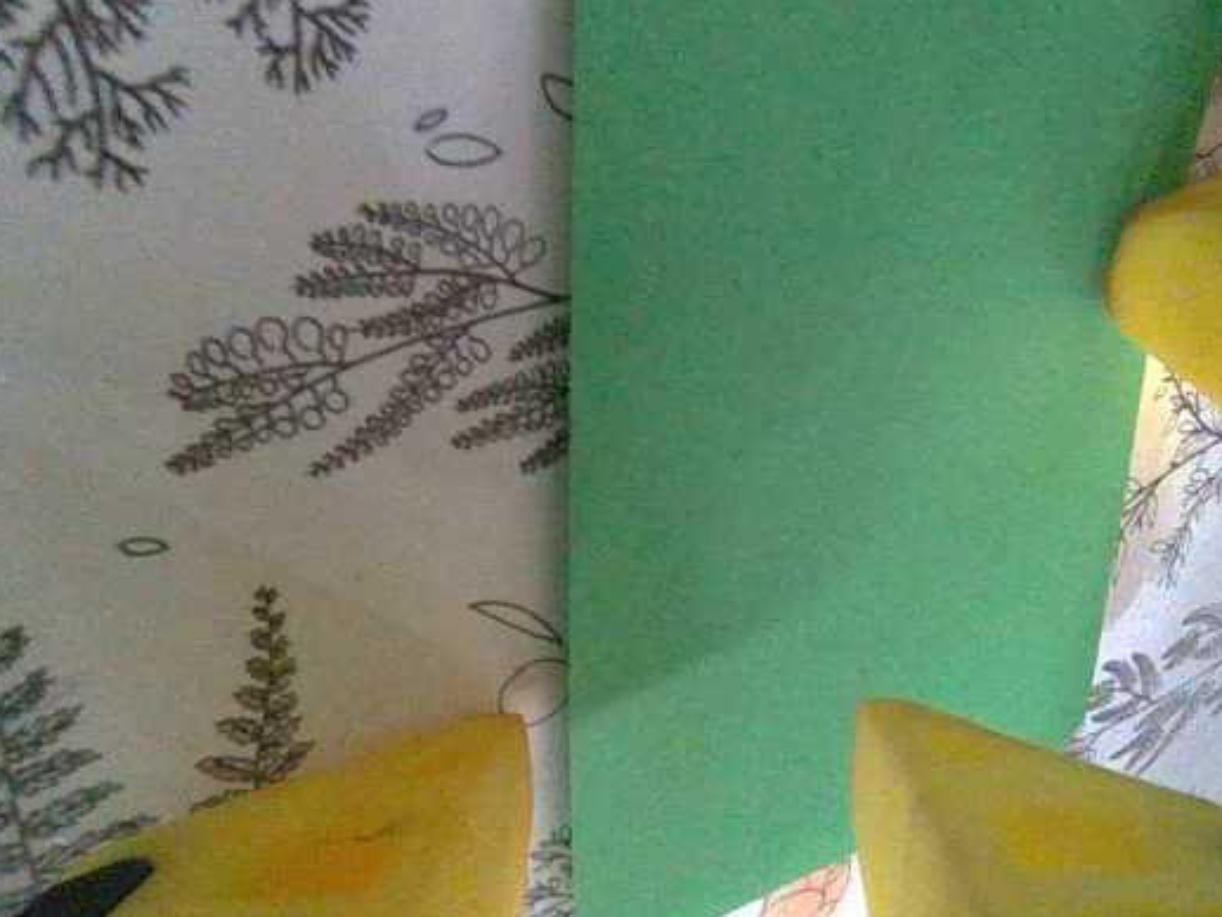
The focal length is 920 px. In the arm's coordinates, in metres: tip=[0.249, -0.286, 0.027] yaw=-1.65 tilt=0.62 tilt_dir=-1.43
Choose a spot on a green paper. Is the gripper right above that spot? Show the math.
Green paper: pixel (889, 81)
Spot straight below the gripper: (637, 699)
Offset right in the image ≈ 0.031 m
Offset up in the image ≈ 0.065 m
Image right, in the arm's axes = (cos(yaw), sin(yaw)) = (cos(-1.65), sin(-1.65)) = (-0.079, -0.997)
Image up, in the arm's axes = (-sin(yaw), cos(yaw)) = (0.997, -0.079)
Move = offset right · image right + offset up · image up = 0.031 · (-0.079, -0.997) + 0.065 · (0.997, -0.079) = (0.062, -0.036) m
Target = tip + move = (0.249, -0.286) + (0.062, -0.036) = (0.311, -0.322) m
Length of the move = √(0.062² + (-0.036)²) = 0.072 m
Lined up (within 0.02 m)? 0.072 ≥ 0.02, so no
